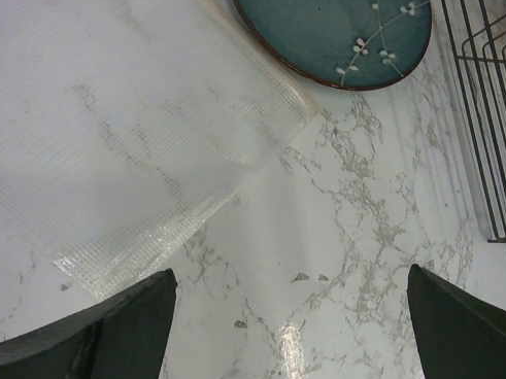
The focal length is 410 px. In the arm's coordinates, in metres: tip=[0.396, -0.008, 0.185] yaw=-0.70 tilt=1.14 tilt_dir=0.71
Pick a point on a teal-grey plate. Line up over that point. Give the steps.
Teal-grey plate: pixel (356, 35)
Spot straight below the gripper: (219, 301)
Gap right in the picture ≈ 0.120 m
Gap up in the picture ≈ 0.254 m
Picture right, in the arm's axes = (cos(yaw), sin(yaw)) = (cos(-0.70), sin(-0.70)) = (0.765, -0.644)
Picture up, in the arm's axes = (-sin(yaw), cos(yaw)) = (0.644, 0.765)
Move = gap right × picture right + gap up × picture up = 0.120 × (0.765, -0.644) + 0.254 × (0.644, 0.765) = (0.255, 0.117) m
Goal = tip + move = (0.396, -0.008) + (0.255, 0.117) = (0.651, 0.109) m
Length of the move = √(0.255² + 0.117²) = 0.281 m
Lined up before the move (within 0.02 m)? 0.281 ≥ 0.02, so no
